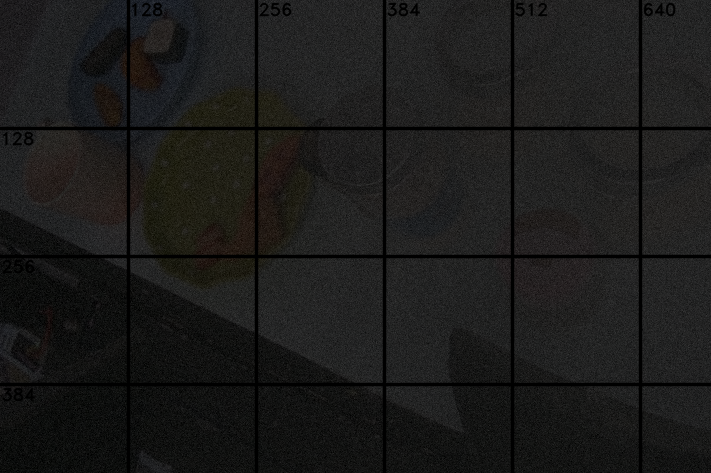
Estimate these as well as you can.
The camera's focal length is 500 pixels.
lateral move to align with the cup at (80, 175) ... left 0.214 meters
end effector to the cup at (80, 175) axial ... 0.298 meters
